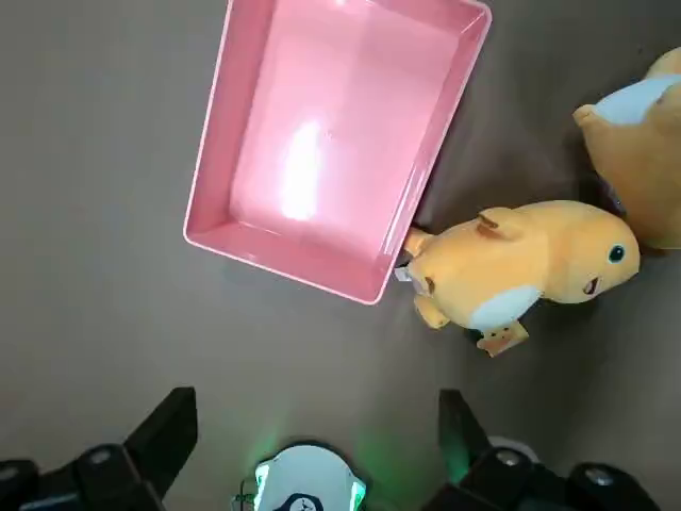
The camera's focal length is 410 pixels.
(1) Taking depth into account, what's the distance between the surface at (255, 350) and the surface at (349, 422)?
Solution: 0.190m
(2) Can you tell how far the surface at (314, 371) is from the camera?
Solution: 0.634m
(3) Tell me the distance from the camera to the surface at (255, 350).
Solution: 0.632m
(4) Determine the distance from the surface at (195, 157) to the surface at (417, 456).
Solution: 0.568m
